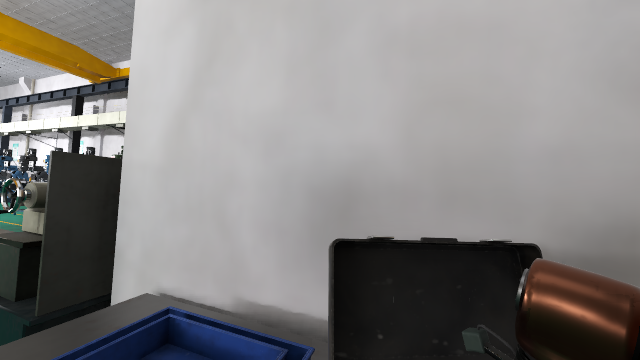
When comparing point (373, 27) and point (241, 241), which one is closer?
point (373, 27)

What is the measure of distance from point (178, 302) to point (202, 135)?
58.8 cm

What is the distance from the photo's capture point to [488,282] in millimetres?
493

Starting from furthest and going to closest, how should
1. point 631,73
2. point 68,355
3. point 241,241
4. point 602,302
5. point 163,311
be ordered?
1. point 241,241
2. point 163,311
3. point 631,73
4. point 68,355
5. point 602,302

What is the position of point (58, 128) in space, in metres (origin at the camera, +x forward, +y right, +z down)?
(10.477, -10.893, -2.145)

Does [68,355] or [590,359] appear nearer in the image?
[590,359]

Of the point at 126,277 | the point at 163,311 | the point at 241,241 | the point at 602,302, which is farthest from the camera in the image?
the point at 126,277

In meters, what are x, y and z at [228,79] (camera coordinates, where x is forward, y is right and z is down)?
(0.888, -0.323, -0.355)

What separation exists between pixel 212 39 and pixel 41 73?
19.54 metres

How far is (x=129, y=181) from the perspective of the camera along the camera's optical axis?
1.04 meters

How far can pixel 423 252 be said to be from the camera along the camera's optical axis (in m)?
0.49

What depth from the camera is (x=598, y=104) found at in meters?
0.53

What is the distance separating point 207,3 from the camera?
94.4 cm

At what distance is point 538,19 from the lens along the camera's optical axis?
22.66 inches

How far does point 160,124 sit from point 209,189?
1.201 feet

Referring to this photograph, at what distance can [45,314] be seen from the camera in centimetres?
95.0

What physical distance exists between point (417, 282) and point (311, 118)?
52.2 cm

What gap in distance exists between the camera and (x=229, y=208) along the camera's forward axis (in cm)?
85.5

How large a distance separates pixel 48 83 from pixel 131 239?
19616 mm

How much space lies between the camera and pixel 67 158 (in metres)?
1.00

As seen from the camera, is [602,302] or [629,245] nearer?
[602,302]

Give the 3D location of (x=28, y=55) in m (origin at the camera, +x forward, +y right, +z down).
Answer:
(7.960, -9.226, -3.940)

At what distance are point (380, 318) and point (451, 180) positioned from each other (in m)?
0.37
